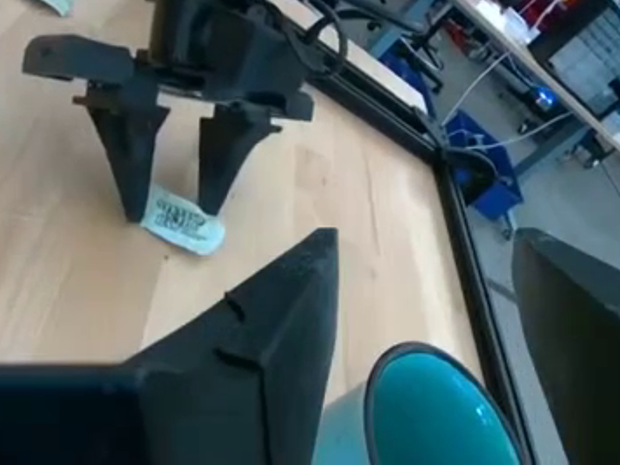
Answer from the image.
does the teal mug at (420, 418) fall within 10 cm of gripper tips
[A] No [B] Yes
[A]
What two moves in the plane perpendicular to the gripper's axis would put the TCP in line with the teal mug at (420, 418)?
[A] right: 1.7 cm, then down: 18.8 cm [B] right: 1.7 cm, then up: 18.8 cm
[A]
